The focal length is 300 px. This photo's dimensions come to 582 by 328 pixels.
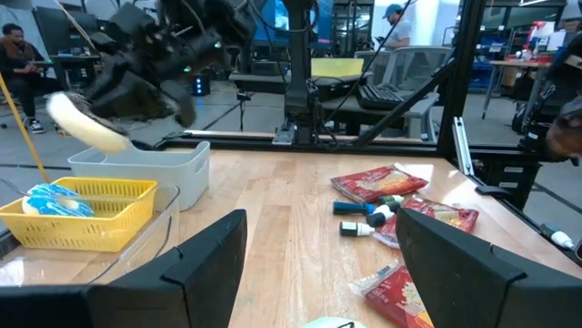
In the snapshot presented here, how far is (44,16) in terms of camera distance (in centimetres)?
332.6

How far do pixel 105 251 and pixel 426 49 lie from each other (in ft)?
5.68

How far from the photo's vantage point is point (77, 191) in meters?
0.46

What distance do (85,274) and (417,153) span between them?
713mm

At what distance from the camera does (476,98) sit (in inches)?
197.68

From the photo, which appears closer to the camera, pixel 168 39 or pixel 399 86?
pixel 168 39

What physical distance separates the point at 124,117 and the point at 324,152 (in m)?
0.50

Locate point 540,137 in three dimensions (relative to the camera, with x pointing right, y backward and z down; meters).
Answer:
(0.620, -0.731, -0.075)

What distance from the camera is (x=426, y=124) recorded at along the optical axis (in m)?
1.35

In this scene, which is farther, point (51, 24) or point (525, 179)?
point (51, 24)

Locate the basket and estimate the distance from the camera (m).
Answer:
(91,233), 0.362 m

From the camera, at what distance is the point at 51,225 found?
1.176ft

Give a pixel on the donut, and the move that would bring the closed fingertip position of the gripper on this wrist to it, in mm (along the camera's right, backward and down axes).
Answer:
[86, 123], offset (-238, -212, -67)

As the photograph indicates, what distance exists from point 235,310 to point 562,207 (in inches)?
109.78

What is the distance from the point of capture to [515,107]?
4.68m

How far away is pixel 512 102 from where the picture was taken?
15.750ft

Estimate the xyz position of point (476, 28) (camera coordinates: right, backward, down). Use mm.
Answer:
(403, -642, -305)

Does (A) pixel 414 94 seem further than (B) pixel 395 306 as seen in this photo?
Yes

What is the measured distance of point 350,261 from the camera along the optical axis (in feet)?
1.22
